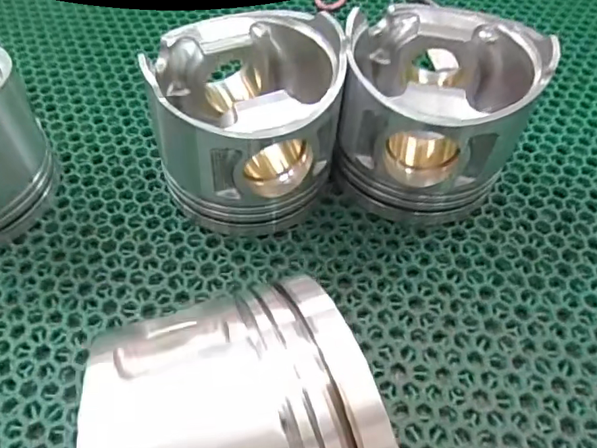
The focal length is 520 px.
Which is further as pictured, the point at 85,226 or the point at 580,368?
the point at 85,226

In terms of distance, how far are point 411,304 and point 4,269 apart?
0.247 meters

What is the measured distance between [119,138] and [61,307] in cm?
13.9

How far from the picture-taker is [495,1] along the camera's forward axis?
507 mm

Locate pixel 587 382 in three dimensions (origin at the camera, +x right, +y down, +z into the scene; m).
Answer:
(0.152, 0.084, 0.289)

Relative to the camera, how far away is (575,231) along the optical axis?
345mm

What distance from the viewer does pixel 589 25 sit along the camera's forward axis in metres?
0.487

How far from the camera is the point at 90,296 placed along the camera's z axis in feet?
0.981

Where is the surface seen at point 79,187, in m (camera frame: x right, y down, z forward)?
(-0.150, -0.025, 0.346)

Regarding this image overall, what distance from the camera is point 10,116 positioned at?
11.59 inches

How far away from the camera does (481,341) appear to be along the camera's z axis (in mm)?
299

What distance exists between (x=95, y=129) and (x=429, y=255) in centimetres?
25.5

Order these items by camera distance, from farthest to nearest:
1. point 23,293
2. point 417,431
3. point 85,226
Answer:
point 85,226 → point 23,293 → point 417,431

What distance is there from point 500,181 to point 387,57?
0.114 metres

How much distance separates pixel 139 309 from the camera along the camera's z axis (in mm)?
296

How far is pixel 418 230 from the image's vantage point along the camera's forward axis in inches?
13.44

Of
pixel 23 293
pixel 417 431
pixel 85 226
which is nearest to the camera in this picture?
pixel 417 431

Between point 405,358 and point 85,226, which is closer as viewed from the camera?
point 405,358

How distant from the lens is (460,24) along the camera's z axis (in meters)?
0.329

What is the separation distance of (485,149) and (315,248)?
0.112m

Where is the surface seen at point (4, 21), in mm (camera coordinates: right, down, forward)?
(-266, -184, 455)

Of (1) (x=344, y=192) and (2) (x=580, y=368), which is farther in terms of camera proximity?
(1) (x=344, y=192)

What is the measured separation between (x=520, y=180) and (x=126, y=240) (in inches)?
10.49
